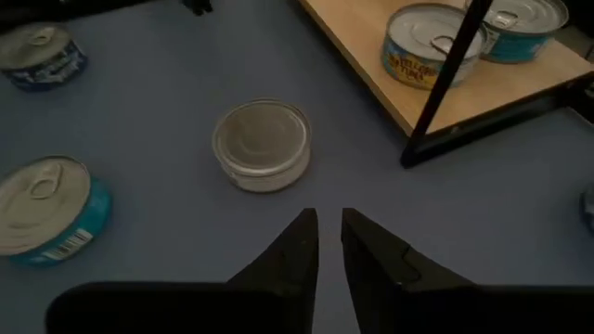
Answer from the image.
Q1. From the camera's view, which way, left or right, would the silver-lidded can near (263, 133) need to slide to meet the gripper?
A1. Right.

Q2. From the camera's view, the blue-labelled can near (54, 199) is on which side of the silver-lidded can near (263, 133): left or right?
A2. Left.

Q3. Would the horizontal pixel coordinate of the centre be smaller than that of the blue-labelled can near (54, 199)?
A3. No.

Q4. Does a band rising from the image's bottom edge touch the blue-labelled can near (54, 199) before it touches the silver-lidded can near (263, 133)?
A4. Yes.

